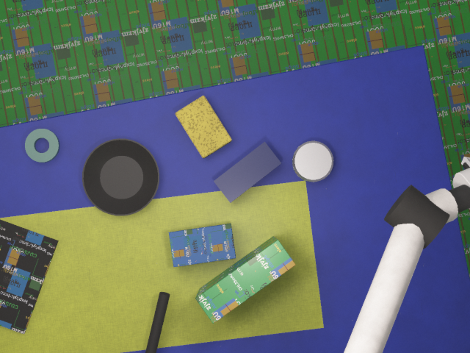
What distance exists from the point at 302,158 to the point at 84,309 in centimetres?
55.6

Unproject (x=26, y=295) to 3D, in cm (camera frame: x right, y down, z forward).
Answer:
(-43.6, 24.8, 259.8)

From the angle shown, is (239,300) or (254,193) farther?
(254,193)

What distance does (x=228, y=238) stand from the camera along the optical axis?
253.8cm

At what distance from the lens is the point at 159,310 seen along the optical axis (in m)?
2.540

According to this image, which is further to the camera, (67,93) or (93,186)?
(67,93)

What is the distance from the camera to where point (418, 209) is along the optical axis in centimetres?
222.4

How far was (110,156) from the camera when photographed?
8.563 ft

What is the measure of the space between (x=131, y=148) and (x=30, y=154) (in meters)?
0.212

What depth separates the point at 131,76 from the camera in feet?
11.407

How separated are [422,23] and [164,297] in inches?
52.78

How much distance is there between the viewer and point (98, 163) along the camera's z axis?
8.553 feet

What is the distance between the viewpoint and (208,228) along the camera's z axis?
2.538 m

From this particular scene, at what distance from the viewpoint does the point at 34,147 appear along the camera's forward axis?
2.598 meters

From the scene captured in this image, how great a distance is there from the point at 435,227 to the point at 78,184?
31.25 inches

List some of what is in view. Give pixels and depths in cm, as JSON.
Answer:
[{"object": "can", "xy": [313, 161], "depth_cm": 258.1}, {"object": "box", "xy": [202, 245], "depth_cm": 253.8}]

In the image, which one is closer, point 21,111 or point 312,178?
point 312,178

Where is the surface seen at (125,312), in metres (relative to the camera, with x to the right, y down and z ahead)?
(-0.229, 0.286, 2.608)
